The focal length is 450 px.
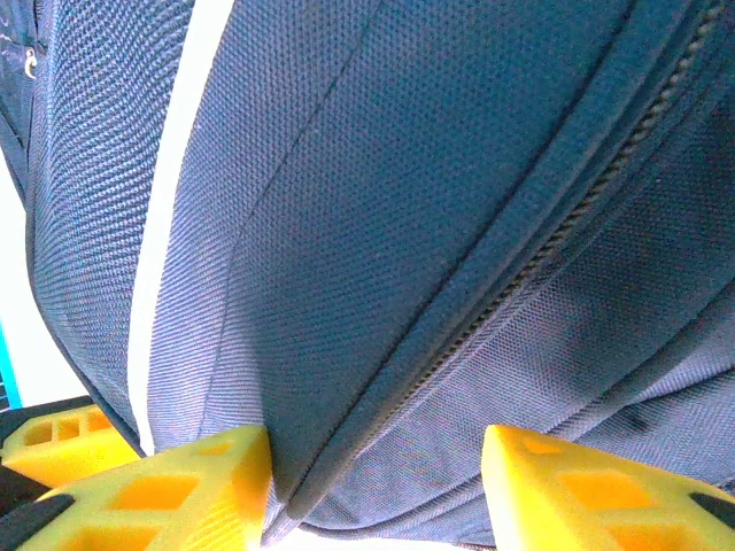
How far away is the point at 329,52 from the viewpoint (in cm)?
6.8

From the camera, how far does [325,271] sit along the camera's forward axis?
0.273 feet

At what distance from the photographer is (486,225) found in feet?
0.222

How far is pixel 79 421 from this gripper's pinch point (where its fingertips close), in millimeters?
162

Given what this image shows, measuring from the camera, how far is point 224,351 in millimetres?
100

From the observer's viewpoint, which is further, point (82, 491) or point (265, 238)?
point (265, 238)

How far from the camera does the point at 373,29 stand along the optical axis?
0.210ft

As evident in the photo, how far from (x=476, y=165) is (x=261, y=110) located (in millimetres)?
39

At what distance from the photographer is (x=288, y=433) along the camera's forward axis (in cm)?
9.1

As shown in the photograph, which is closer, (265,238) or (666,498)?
(666,498)

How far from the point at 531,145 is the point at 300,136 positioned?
38 millimetres

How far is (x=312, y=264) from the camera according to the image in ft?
0.276

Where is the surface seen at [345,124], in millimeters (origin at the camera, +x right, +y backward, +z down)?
(-4, -73, -25)

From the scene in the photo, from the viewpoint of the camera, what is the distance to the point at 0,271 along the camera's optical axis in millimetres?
494

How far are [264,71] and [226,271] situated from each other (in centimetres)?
4.1

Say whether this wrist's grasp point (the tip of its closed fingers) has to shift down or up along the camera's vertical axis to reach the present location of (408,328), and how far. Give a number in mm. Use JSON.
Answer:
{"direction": "up", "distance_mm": 26}

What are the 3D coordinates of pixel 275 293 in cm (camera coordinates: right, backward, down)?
(-1.9, -9.0, 0.3)

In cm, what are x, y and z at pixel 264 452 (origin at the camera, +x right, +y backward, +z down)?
(-2.1, -8.8, 3.4)

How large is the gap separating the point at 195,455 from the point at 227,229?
0.043m

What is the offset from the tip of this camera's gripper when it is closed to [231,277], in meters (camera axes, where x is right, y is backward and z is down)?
(-0.030, -0.001, -0.035)

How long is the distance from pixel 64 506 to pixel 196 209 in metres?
0.057

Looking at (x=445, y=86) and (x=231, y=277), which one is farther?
(x=231, y=277)

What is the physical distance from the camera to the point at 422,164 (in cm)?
7.1

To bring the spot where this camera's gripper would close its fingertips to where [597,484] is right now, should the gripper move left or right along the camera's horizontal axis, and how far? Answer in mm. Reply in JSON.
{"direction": "right", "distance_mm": 35}

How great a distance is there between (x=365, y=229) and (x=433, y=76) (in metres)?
0.026
